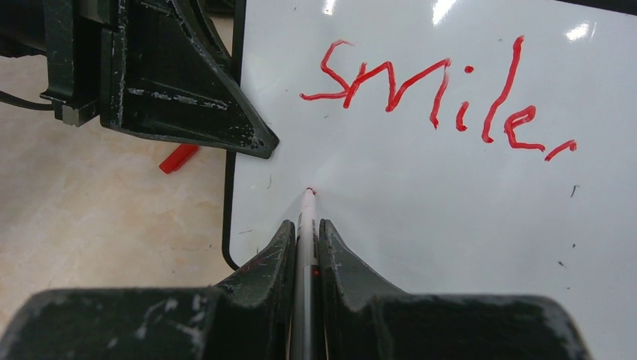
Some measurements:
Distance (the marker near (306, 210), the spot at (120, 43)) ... 0.115 metres
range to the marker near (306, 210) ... 0.172 metres
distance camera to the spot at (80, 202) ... 0.284 metres
